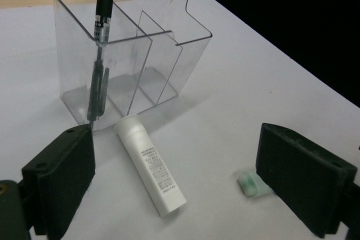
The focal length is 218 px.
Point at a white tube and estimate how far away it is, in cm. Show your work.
Pixel: (149, 169)
Opposite edges: (126, 117), (173, 209)
Apparent size = sqrt((173 - 126)^2 + (209 - 117)^2) = 103 px
Physical size: about 8.7 cm
Distance from the camera = focal length * physical size / apparent size = 218 * 8.7 / 103 = 18.4 cm
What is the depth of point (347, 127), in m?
0.35
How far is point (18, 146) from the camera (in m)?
0.18
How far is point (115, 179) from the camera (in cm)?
18.4
